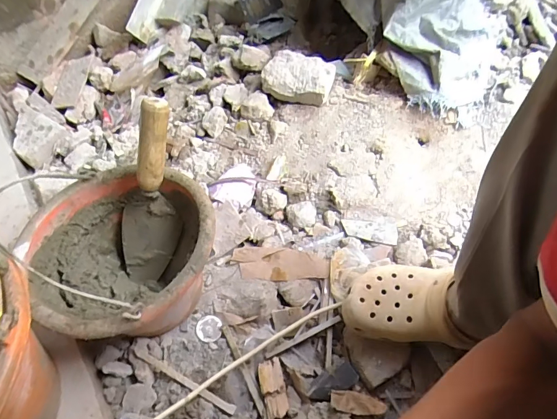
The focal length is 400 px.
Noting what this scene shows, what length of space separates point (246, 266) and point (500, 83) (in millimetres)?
633

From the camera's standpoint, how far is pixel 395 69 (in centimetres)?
78.7

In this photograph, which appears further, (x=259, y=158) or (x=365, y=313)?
(x=259, y=158)

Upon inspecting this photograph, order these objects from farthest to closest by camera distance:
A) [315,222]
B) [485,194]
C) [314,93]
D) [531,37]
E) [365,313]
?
[531,37] > [314,93] > [315,222] > [365,313] > [485,194]

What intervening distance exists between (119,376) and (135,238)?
0.195 meters

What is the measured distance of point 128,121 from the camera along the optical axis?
90.0 centimetres

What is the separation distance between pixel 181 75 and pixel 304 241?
50.9 cm

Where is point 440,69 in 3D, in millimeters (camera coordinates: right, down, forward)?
(300, -259, 752)

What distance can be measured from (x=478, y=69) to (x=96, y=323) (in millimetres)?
773

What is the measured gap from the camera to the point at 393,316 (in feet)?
1.768

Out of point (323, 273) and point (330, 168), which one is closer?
point (323, 273)

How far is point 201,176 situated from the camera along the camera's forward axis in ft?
2.571

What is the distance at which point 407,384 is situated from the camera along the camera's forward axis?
554 mm

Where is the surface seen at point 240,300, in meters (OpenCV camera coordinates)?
(-0.060, 0.142, 0.635)

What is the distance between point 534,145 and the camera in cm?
31.3

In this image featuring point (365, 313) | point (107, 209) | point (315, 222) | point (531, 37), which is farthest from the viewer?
point (531, 37)

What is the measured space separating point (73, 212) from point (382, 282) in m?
0.460

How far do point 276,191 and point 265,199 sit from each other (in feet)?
0.110

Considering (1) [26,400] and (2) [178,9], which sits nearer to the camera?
(1) [26,400]

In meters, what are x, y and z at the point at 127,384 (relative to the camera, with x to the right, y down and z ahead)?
(-0.211, 0.244, 0.564)

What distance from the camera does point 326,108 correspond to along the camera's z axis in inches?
31.94

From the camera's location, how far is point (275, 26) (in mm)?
954

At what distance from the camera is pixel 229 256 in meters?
0.686
